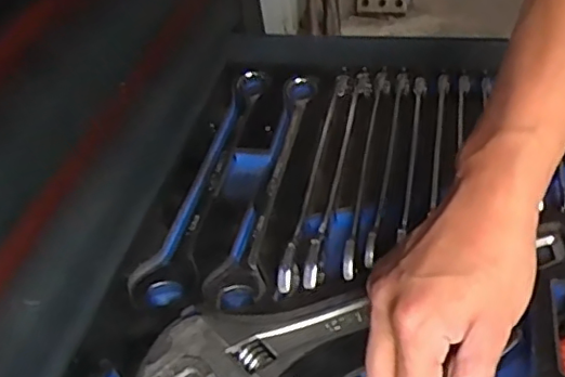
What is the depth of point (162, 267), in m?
0.516
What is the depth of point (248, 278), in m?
0.513
